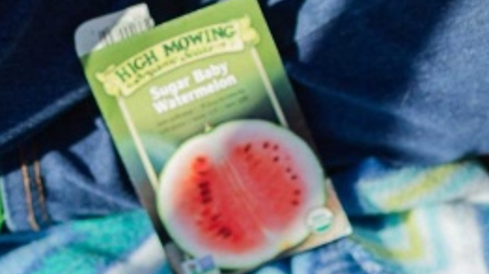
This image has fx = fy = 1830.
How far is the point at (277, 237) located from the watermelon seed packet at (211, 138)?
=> Approximately 4.9 centimetres
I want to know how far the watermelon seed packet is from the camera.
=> Approximately 77.0 centimetres
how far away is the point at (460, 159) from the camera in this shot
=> Approximately 78.9 centimetres
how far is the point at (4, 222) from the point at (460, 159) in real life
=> Approximately 19.8 centimetres
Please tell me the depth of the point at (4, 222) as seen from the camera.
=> Approximately 78.8 centimetres
